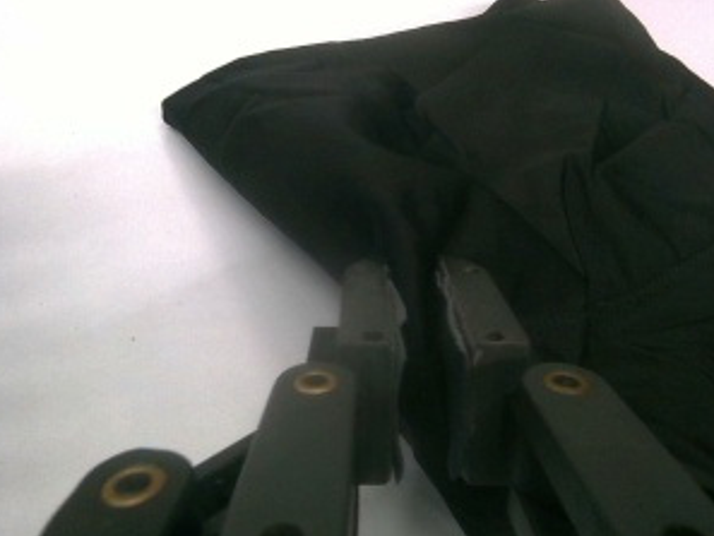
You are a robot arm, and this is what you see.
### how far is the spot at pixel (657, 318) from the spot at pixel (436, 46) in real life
I'd say 11.6 centimetres.

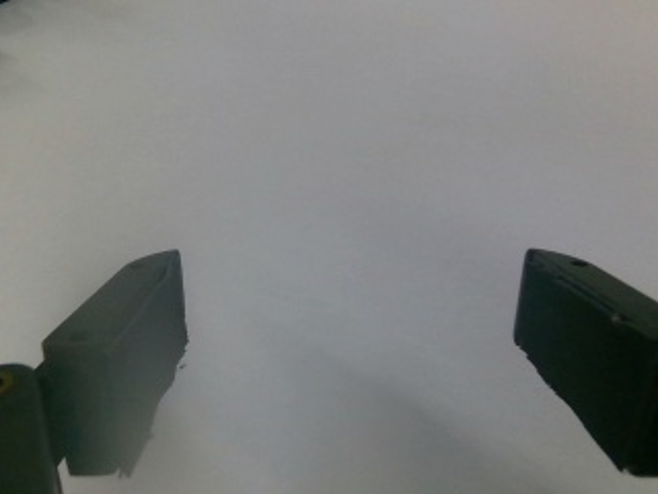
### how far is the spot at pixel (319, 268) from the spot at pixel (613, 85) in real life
I'd say 19.3 centimetres.

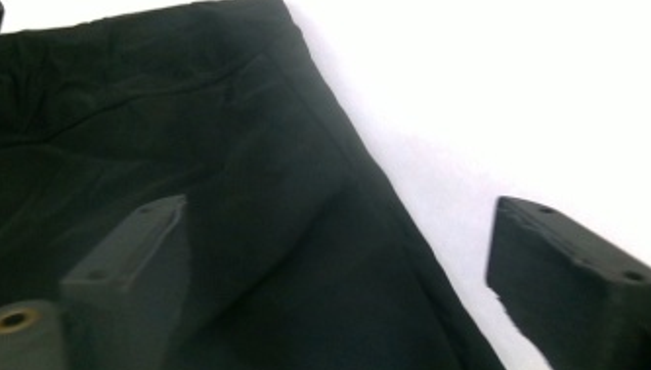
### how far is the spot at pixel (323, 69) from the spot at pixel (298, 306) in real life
I'd say 13.9 centimetres.

